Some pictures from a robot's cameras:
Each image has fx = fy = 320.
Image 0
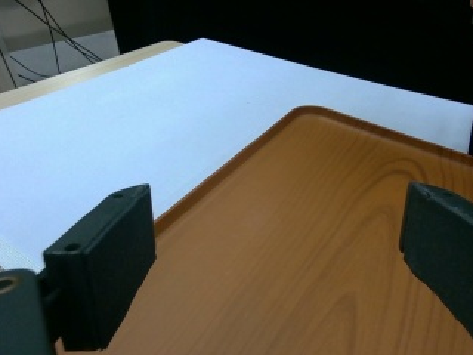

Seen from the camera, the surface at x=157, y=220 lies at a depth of 26.2 cm.
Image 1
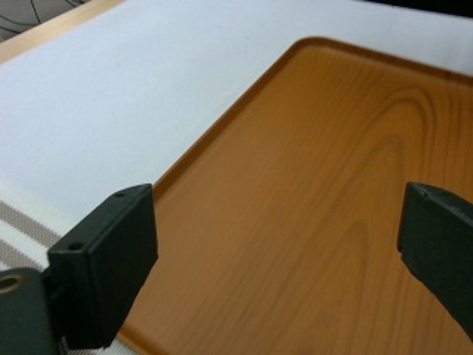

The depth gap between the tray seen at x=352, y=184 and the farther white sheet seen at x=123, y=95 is 9.8 cm.
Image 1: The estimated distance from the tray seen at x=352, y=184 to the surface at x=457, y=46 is 29.6 cm.
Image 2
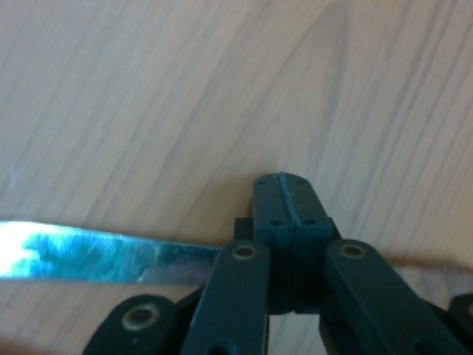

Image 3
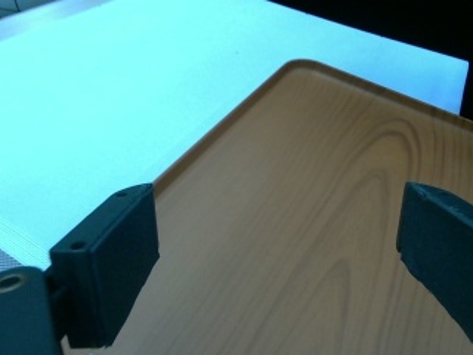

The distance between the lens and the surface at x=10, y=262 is 22.0 cm.
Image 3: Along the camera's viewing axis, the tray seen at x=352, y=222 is 25.5 cm out.
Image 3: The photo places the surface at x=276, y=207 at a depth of 26.0 cm.
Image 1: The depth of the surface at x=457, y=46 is 40.3 cm.
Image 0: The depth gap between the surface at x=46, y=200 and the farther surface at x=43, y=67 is 93.4 cm.
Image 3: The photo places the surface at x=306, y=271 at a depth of 22.6 cm.
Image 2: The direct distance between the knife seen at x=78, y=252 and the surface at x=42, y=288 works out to 1.8 cm.
